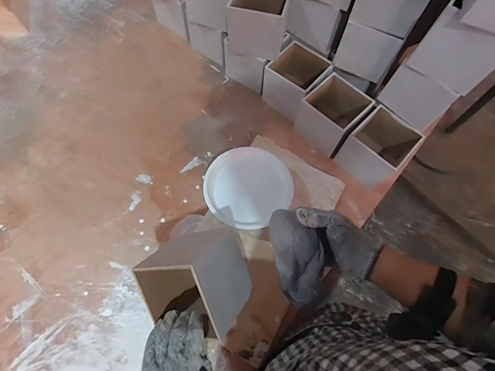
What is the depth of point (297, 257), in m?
0.391
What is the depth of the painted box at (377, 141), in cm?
61.5
